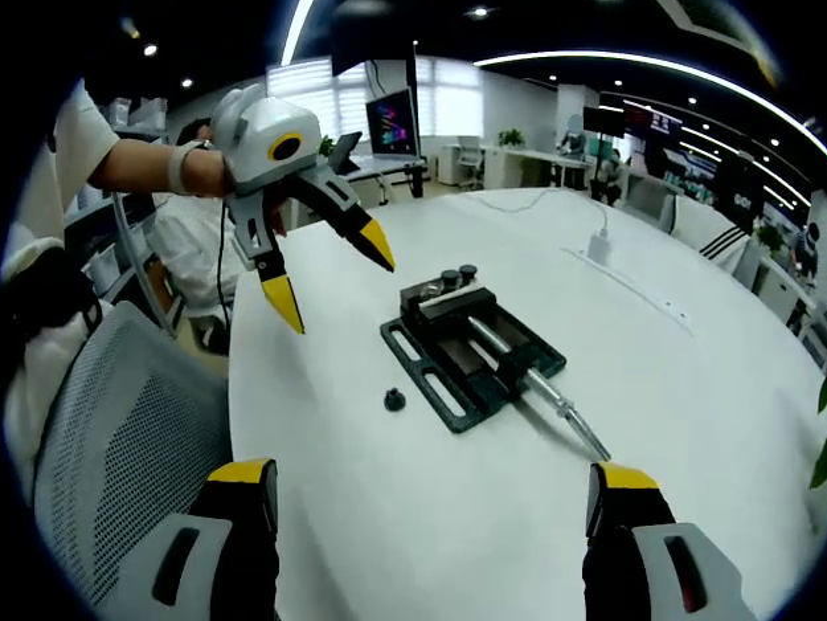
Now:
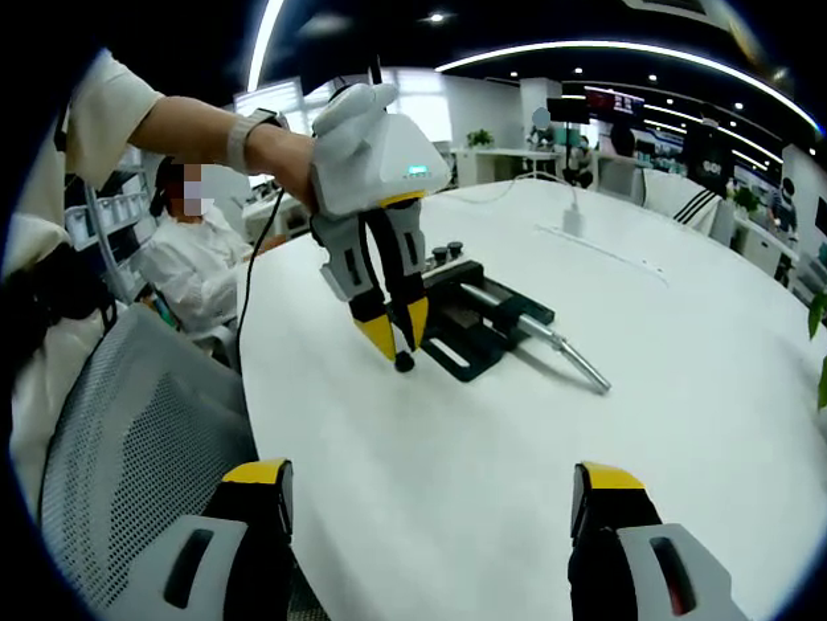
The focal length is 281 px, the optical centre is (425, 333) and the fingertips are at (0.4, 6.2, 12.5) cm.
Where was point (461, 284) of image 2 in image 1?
[468, 317]
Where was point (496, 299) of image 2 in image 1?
[505, 345]
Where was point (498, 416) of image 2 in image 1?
[487, 477]
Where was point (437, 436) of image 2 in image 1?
[420, 490]
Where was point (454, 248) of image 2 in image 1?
[467, 273]
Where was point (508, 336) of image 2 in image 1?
[512, 389]
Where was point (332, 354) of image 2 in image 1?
[322, 376]
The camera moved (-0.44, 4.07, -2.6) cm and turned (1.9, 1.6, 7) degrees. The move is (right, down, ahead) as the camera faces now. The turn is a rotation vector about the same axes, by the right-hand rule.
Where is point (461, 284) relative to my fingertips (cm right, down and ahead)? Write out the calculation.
Match in image 1: (468, 317)
Lens distortion: small
Corrected for the turn = (468, 317) rotated by (-1.9, -1.6, -7) degrees = (458, 322)
Parallax in y = 322 − 284 = 38 px
Pixels from centre = 322 − 333 = -11 px
Depth = (focal length × move down − pixels from centre × move ahead) / parallax = (281 × 4.07 − (-11) × (-2.6)) / 38 = (1143.67 − 28.6) / 38 = 1115.07 / 38 = 29.3 cm
Right of the camera = (x − centre x) × depth / focal length = (461 − 425) × 29.3 / 281 = 3.8 cm
Down from the camera = (y − centre y) × depth / focal length = (284 − 333) × 29.3 / 281 = -5.1 cm
Offset = (right, down, depth) − fingertips = (3.8, -5.1, 29.3) − (0.4, 6.2, 12.5) = (3.4, -11.3, 16.8) cm
Between the fingers? no
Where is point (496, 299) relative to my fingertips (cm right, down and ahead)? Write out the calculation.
Match in image 1: (505, 345)
Lens distortion: small
Corrected for the turn = (505, 345) rotated by (-1.9, -1.6, -7) degrees = (498, 345)
Parallax in y = 345 − 299 = 46 px
Pixels from centre = 345 − 333 = 12 px
Depth = (focal length × move down − pixels from centre × move ahead) / parallax = (281 × 4.07 − 12 × (-2.6)) / 46 = (1143.67 − (-31.2)) / 46 = 1174.87 / 46 = 25.5 cm
Right of the camera ≈ 6.6 cm
Down from the camera ≈ -3.1 cm
Offset = (right, down, depth) − fingertips = (6.6, -3.1, 25.5) − (0.4, 6.2, 12.5) = (6.2, -9.3, 13.0) cm
Between the fingers? no
